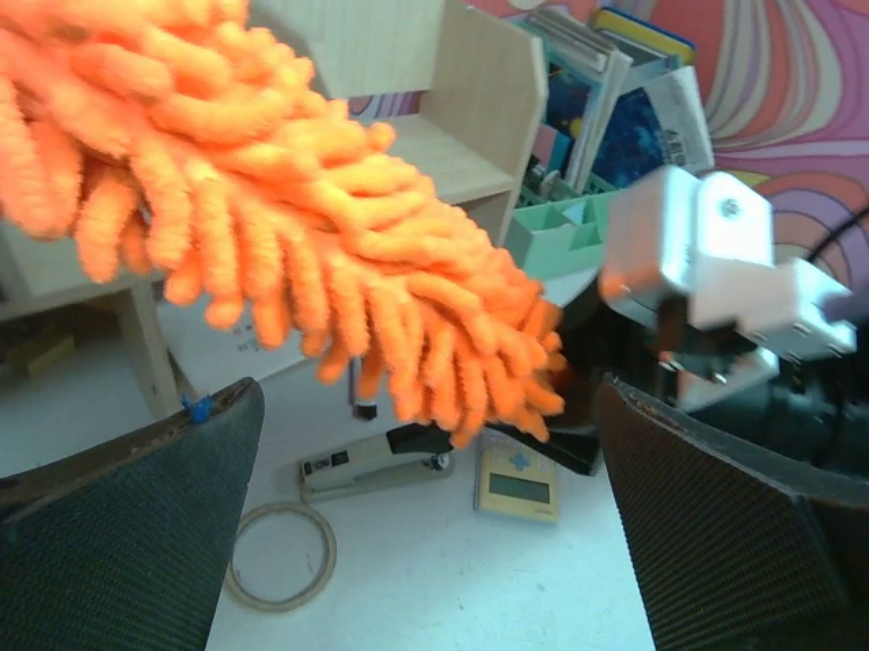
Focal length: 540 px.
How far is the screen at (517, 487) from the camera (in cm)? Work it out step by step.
True size ~ 6.0 cm
Endpoints: (489, 482), (549, 494)
Size in the image = sqrt((549 - 489)**2 + (494 - 482)**2) = 61 px
Depth = focal length * true size / size in the image = 540 * 6.0 / 61 = 53.1 cm
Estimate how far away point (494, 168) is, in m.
0.485
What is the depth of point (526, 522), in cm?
50.6
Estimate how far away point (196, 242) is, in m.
0.107
